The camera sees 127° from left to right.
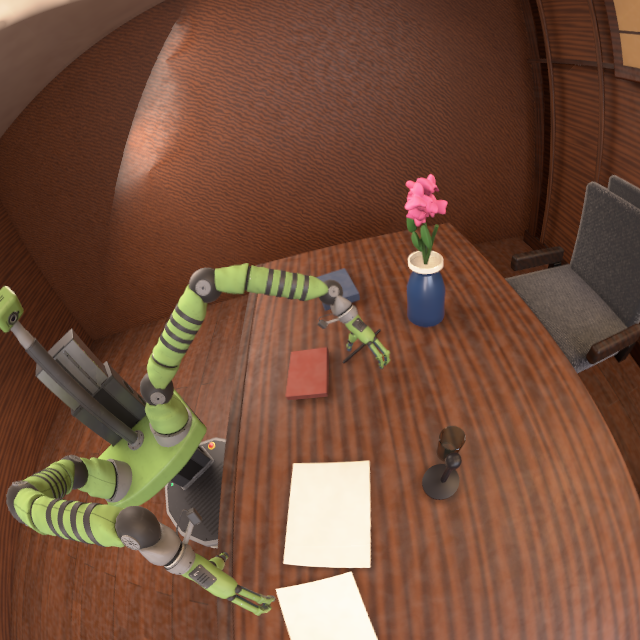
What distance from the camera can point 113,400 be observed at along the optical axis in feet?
2.87

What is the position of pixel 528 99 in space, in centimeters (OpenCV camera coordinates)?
(196.1, -207.4, 162.4)

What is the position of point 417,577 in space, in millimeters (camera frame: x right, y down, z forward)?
(229, 606, 458)

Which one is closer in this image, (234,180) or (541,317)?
(541,317)

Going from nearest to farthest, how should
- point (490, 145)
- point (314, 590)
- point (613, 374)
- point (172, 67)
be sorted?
1. point (314, 590)
2. point (613, 374)
3. point (172, 67)
4. point (490, 145)

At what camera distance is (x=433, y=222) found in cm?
253.9

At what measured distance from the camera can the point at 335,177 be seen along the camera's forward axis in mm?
2222

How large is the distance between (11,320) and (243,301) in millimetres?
2460

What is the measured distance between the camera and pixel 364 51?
1498mm

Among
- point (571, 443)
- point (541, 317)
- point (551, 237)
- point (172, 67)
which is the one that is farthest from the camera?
point (551, 237)

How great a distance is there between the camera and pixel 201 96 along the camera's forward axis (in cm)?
164.0

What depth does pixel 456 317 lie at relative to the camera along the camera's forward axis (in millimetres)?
1026

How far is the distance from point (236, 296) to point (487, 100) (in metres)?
3.16

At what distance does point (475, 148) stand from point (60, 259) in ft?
14.92

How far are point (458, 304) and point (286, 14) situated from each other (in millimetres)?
2346

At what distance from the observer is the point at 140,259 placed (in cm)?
254.0

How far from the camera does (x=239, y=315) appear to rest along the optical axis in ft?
8.95

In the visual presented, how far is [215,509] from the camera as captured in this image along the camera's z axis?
3.791 feet

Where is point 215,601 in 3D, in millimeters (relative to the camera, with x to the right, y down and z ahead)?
(-563, 1516, 944)

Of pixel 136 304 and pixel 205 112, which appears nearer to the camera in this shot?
pixel 205 112

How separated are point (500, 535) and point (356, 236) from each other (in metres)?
2.52

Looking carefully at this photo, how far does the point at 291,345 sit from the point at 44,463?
3212 mm

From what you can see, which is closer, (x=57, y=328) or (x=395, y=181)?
(x=395, y=181)
